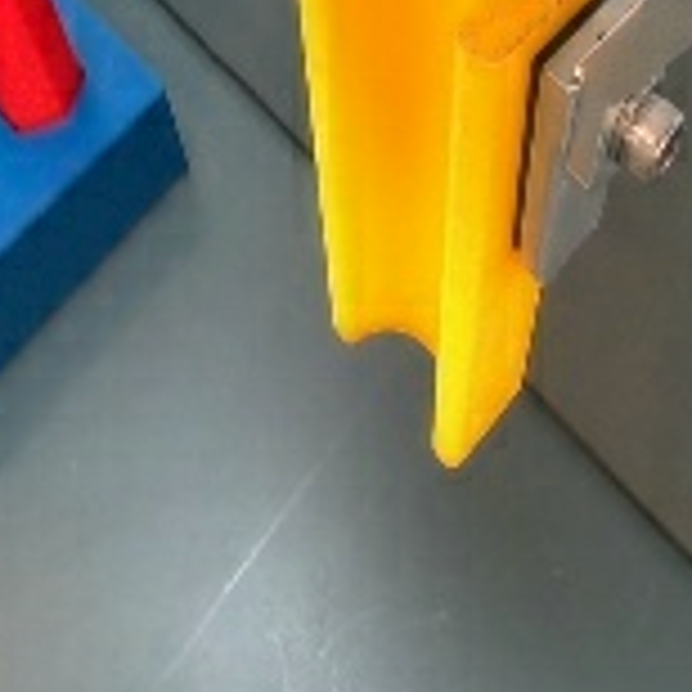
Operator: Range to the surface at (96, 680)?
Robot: 30.9 cm
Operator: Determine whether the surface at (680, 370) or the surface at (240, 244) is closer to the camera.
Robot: the surface at (680, 370)
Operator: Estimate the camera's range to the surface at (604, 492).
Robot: 32.2 cm
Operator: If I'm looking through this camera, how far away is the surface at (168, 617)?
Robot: 31.6 cm
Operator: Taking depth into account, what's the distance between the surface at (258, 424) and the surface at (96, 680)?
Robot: 10.3 cm
